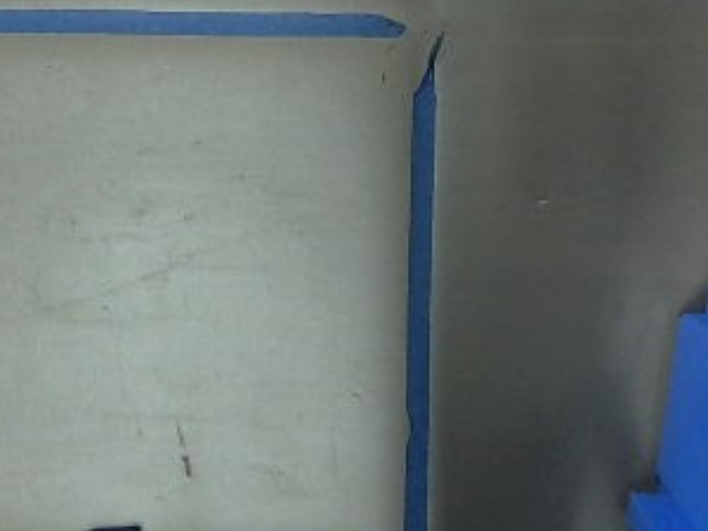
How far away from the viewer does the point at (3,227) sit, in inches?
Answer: About 19 in.
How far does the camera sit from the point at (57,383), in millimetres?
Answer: About 488 mm.
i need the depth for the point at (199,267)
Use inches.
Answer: 19 in or so.
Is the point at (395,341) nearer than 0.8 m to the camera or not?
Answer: yes
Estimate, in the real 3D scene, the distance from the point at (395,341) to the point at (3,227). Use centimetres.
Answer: Roughly 18 cm in a straight line.
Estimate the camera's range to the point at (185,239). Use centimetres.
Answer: That's 48 cm.
